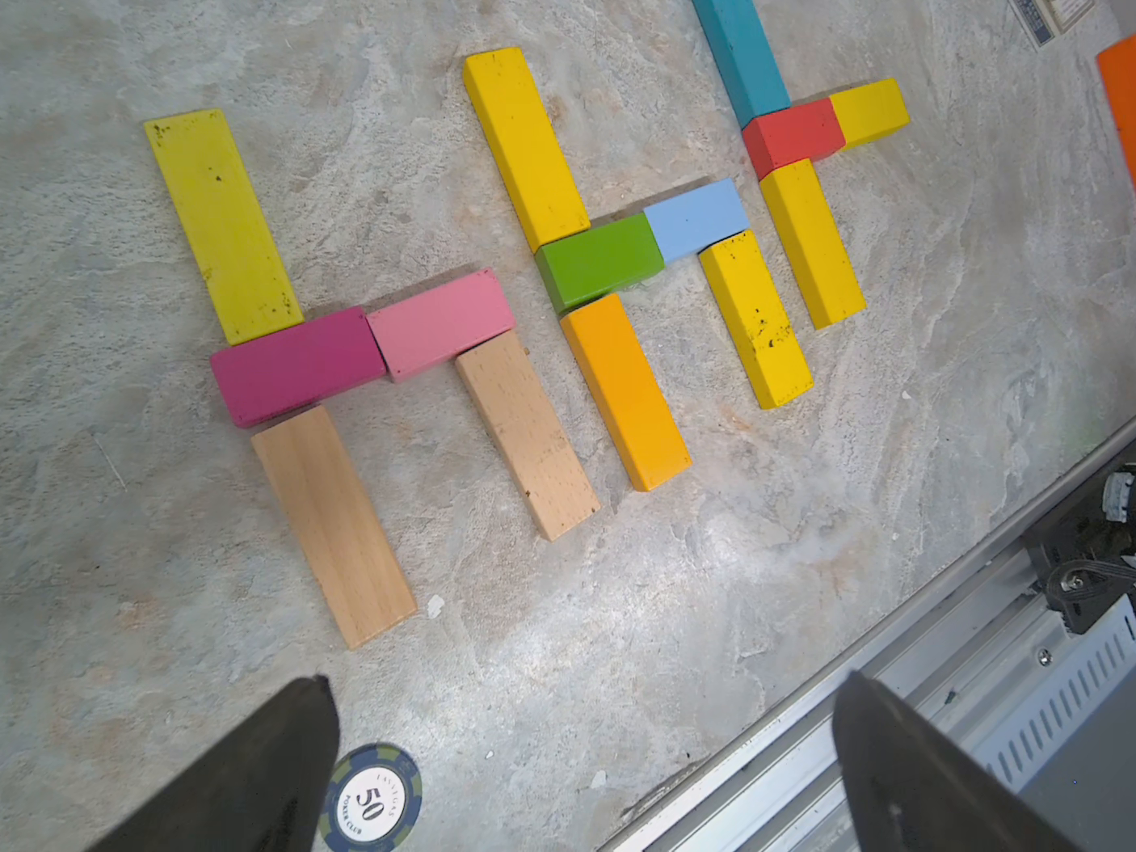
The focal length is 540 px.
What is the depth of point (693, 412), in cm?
29.0
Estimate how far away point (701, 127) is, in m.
0.311
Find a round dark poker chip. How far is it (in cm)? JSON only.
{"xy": [369, 813], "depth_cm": 21.8}
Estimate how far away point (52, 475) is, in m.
0.196
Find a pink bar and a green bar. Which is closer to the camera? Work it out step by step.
Pink bar: pixel (315, 358), depth ≈ 22.5 cm
Green bar: pixel (601, 260), depth ≈ 27.5 cm
Depths: 22.5 < 27.5
Answer: pink bar
